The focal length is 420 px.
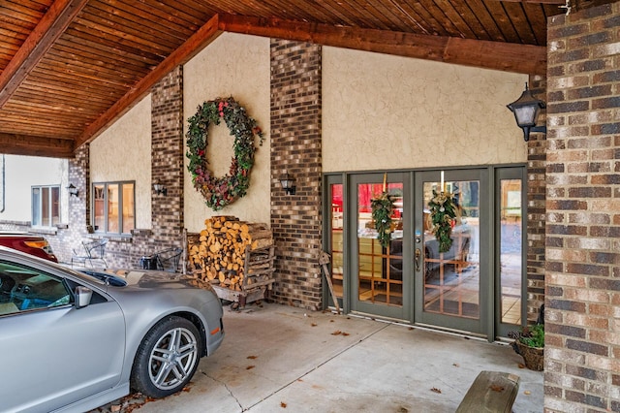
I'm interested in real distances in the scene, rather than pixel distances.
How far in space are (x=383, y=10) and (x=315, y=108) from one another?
6.87ft

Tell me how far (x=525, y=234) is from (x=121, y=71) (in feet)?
27.2

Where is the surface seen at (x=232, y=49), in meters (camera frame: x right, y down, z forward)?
(-1.47, -2.96, 8.02)

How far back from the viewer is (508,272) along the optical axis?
5.37m

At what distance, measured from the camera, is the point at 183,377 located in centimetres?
394

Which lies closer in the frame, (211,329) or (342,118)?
(211,329)

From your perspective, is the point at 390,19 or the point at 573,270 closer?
the point at 573,270

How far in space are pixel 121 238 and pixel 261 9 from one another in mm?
6314

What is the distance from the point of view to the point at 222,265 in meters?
6.85

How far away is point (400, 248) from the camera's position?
6.16m

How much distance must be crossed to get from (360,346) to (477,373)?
53.7 inches

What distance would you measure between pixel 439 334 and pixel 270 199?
3.51m

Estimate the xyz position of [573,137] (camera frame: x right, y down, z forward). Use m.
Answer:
(1.58, -0.42, 2.55)

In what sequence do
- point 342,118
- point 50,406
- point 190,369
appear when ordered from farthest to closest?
point 342,118, point 190,369, point 50,406

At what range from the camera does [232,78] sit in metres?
8.02

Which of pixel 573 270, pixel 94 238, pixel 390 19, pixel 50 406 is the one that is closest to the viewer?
pixel 573 270

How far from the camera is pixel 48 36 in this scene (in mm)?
7164

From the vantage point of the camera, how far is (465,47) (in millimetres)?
5055

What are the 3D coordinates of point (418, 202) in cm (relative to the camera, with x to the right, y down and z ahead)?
(152, -6, 596)

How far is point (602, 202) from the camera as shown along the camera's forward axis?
2.46 metres

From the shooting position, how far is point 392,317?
6223mm

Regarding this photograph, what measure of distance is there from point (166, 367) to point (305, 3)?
4.75 metres

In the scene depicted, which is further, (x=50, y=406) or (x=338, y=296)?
(x=338, y=296)
